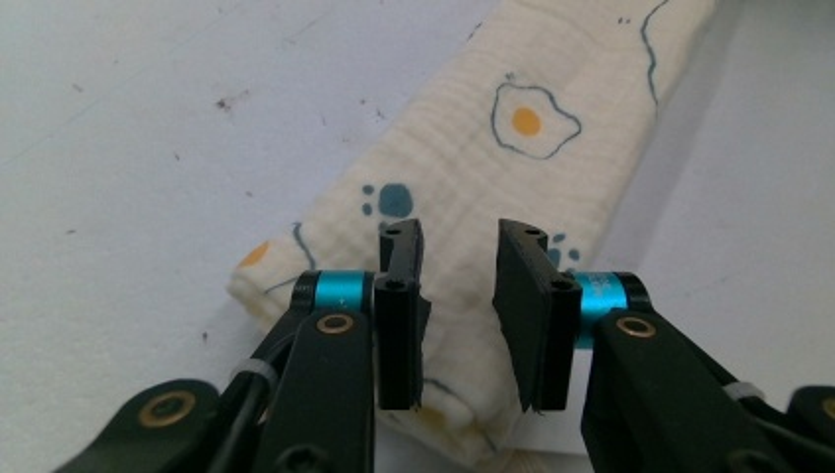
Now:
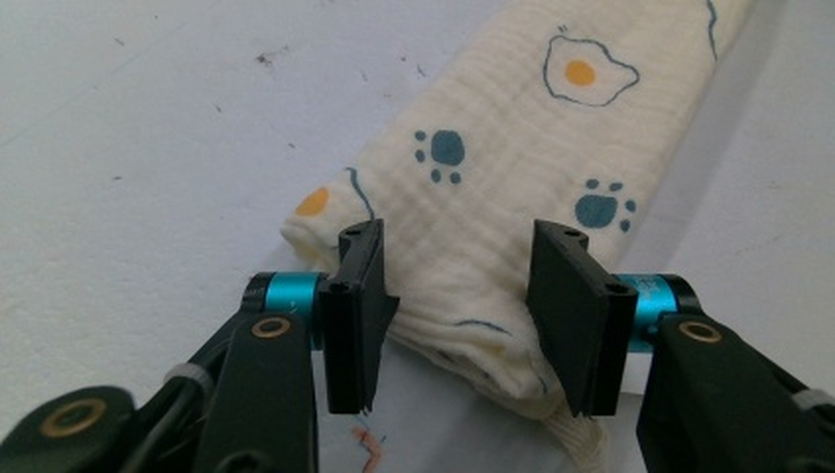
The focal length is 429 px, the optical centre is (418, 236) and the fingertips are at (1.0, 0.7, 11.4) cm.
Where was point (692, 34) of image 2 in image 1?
[632, 81]
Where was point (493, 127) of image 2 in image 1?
[441, 178]
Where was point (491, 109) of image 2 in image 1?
[439, 161]
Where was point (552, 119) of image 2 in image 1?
[499, 170]
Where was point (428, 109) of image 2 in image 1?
[377, 162]
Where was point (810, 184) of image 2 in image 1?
[756, 222]
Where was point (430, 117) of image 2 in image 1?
[378, 170]
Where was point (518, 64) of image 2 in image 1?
[466, 114]
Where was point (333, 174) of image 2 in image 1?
[286, 224]
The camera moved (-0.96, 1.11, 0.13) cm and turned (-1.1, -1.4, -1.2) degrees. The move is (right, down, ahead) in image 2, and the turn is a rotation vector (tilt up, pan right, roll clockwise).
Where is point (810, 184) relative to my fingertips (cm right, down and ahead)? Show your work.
Match in image 1: (756, 222)
Lens distortion: small
Corrected for the turn = (756, 222) rotated by (1.1, 1.4, 1.2) degrees = (774, 221)
Parallax in y = 221 − 184 = 37 px
Pixels from centre = 221 − 236 = -15 px
Depth = (focal length × move down − pixels from centre × move ahead) ÷ parallax = (429 × 1.11 − (-15) × 0.13) ÷ 37 = (476.19 − (-1.95)) ÷ 37 = 478.14 ÷ 37 = 12.9 cm
Right of the camera = (x − centre x) × depth ÷ focal length = (810 − 418) × 12.9 ÷ 429 = 11.8 cm
Down from the camera = (y − centre y) × depth ÷ focal length = (184 − 236) × 12.9 ÷ 429 = -1.6 cm
From the fingertips = (right, down, depth) − fingertips = (11.8, -1.6, 12.9) − (1.0, 0.7, 11.4) = (10.8, -2.3, 1.5) cm
Would closing now pinch that exact spot? no
